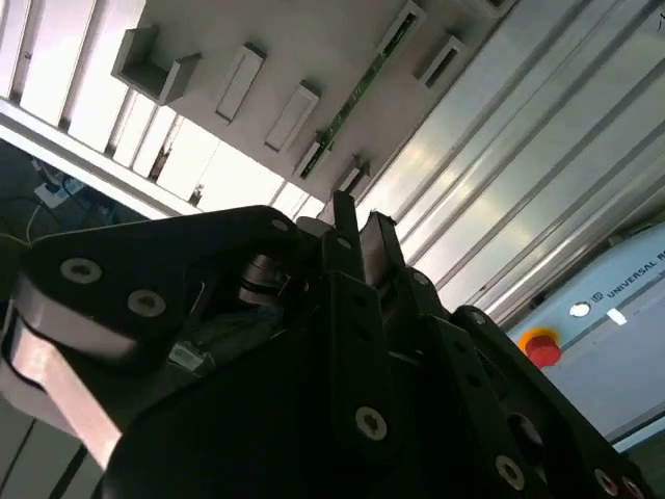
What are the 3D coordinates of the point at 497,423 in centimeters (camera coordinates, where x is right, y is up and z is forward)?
(3.1, -3.3, 7.6)

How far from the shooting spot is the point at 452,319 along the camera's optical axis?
0.124 meters

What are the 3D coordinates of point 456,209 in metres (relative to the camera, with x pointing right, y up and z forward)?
(0.110, 0.032, 0.360)

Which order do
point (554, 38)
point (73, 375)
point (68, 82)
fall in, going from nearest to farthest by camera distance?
point (73, 375)
point (554, 38)
point (68, 82)

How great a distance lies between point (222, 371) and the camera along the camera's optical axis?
0.071 meters

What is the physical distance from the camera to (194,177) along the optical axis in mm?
357

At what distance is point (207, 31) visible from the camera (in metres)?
0.289

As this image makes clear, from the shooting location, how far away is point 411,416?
8.1 centimetres

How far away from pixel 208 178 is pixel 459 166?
0.214m

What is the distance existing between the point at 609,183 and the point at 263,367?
36.8 centimetres

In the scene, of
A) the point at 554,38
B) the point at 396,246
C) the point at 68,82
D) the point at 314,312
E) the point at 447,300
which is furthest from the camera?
the point at 447,300

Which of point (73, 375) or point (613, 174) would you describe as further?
point (613, 174)

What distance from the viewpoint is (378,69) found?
28.1 cm

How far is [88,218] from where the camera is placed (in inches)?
50.52

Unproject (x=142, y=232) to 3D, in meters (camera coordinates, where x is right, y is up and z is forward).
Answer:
(-0.040, 0.003, 0.088)

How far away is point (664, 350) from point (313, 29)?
43.2 cm

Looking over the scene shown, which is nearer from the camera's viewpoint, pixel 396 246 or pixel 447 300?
pixel 396 246

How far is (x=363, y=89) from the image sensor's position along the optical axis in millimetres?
298

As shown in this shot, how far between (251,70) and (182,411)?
0.278 meters

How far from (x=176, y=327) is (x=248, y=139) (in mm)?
277

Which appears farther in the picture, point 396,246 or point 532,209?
point 532,209

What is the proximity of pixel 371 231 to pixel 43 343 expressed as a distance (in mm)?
109

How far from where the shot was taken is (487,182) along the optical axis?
1.133 feet
